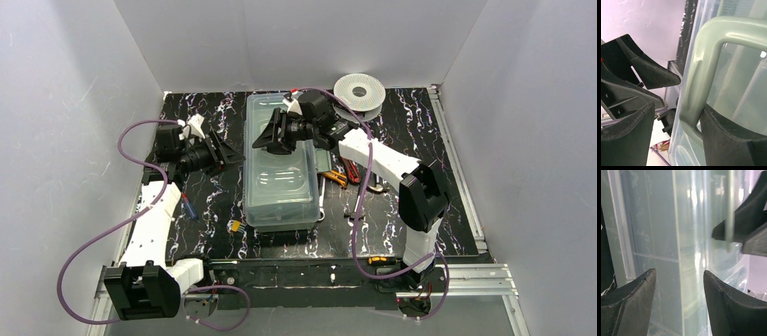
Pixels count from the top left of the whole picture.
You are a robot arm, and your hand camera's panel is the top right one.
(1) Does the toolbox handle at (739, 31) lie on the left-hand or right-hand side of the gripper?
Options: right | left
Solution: right
